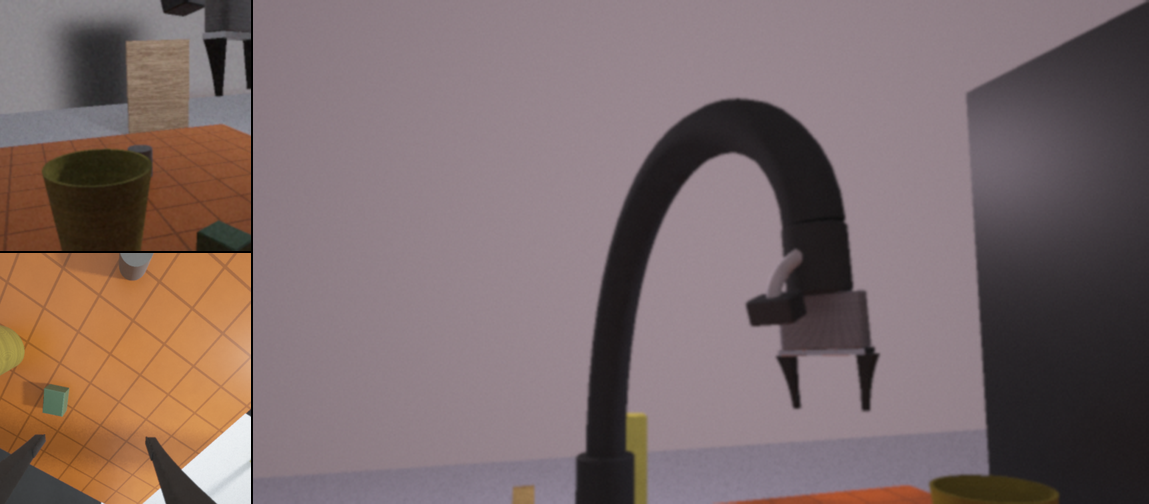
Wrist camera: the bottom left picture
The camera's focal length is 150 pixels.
the cylinder up/down from approach axis (gripper frame) (centimetres) = 14 up
the block sideways correction (centimetres) = 7 left
left or right from the jaws to the cylinder = right
axial distance tip to the cylinder (centimetres) = 8
remaining gripper advance to the block (centimetres) = 11
